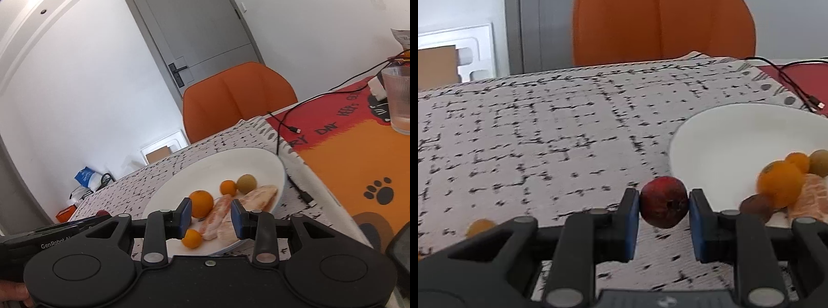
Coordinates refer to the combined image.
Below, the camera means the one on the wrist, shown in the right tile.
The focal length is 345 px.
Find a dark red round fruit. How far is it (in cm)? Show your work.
Location: (663, 202)
Edge pixels: (663, 176), (663, 229)
Apparent span = 229 - 176 = 53 px
Real span ~ 2.2 cm
Depth = focal length * real span / apparent span = 345 * 2.2 / 53 = 14.3 cm
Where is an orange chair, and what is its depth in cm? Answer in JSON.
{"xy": [661, 10], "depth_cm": 80.1}
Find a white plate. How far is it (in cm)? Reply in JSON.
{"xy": [739, 130], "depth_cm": 32.8}
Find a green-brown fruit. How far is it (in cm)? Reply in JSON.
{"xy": [822, 163], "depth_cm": 28.8}
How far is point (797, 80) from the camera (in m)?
0.54
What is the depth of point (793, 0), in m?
1.05
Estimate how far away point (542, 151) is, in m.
0.30
